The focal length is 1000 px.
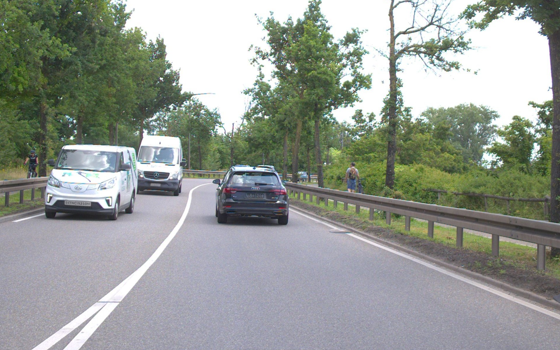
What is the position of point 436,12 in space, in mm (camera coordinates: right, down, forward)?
(4413, -4554, 28229)

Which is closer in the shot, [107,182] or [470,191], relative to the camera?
[107,182]

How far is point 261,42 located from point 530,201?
26.0 m

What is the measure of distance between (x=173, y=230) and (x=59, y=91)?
720 inches

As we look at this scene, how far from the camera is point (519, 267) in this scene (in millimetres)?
13504

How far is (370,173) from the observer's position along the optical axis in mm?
51439

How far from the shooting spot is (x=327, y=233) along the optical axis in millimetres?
21937

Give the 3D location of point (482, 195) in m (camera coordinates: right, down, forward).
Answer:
(6.11, 0.62, 30.29)

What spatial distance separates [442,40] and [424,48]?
72 cm

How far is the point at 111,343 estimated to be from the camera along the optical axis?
8.38 metres

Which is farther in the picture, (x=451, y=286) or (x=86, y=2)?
(x=86, y=2)

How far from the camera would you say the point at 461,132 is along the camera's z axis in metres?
68.3

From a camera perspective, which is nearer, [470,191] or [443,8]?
[443,8]

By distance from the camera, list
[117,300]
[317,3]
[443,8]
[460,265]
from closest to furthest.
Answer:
[117,300], [460,265], [443,8], [317,3]

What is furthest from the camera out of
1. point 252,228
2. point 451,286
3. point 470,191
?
point 470,191

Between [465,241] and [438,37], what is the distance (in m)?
8.39

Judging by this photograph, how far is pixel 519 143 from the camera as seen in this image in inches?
1357

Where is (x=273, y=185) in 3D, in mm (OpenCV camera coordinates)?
(-155, 259, 23875)

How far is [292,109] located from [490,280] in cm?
4827

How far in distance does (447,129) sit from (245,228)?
46.8m

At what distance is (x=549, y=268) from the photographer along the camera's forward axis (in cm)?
1355

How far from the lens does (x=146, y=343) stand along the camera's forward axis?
8378 mm

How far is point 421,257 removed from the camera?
16.6 m
